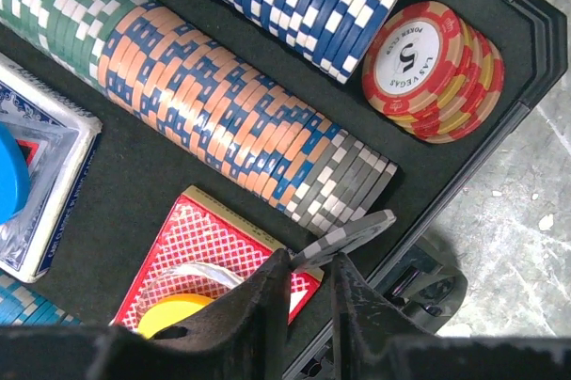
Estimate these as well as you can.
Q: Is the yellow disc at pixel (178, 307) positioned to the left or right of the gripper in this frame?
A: left
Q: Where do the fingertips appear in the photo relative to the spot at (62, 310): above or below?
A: above
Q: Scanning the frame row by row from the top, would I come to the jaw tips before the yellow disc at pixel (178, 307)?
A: yes
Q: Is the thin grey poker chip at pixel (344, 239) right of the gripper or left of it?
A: right
